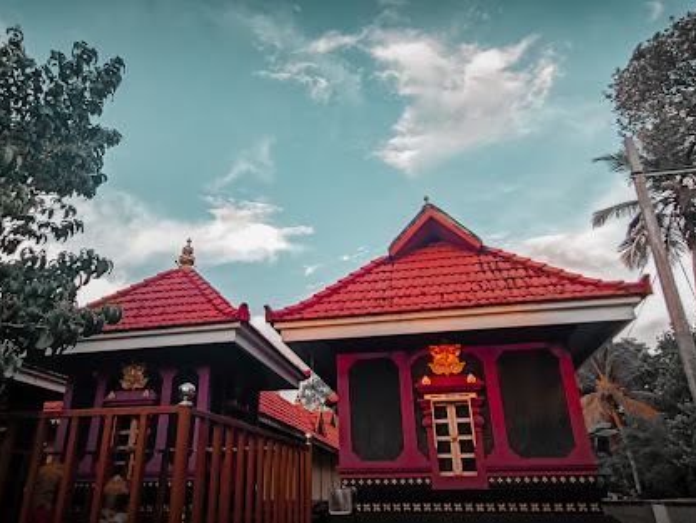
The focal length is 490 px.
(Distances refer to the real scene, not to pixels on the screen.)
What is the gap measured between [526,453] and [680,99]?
1243cm

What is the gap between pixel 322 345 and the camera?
8.08 metres

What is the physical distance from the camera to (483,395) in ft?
24.1

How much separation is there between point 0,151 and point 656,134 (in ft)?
56.3

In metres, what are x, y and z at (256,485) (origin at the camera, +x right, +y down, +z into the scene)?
(-0.90, 2.18, 4.68)

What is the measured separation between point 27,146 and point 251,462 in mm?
3712

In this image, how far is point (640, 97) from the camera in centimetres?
1488

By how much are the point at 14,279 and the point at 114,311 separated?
3.06ft

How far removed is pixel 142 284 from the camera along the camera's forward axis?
919 centimetres

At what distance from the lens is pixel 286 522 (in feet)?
16.6

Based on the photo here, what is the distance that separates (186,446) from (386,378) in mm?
4772

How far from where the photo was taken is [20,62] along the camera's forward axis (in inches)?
179

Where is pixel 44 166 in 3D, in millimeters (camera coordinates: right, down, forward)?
(-3046, -949, 4699)

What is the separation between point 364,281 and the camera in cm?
862

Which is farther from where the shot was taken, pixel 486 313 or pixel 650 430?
pixel 650 430

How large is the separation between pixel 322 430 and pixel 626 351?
91.7 ft

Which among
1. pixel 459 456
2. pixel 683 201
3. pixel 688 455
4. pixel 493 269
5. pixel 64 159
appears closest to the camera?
pixel 64 159

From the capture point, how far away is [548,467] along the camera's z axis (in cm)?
673

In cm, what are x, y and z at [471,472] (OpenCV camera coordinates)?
(172, 296, 692)

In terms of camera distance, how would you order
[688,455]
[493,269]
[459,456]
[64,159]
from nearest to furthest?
1. [64,159]
2. [459,456]
3. [493,269]
4. [688,455]

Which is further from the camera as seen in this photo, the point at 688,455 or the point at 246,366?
the point at 688,455

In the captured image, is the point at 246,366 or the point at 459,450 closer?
the point at 459,450

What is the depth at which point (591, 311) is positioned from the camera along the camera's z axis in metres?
6.92
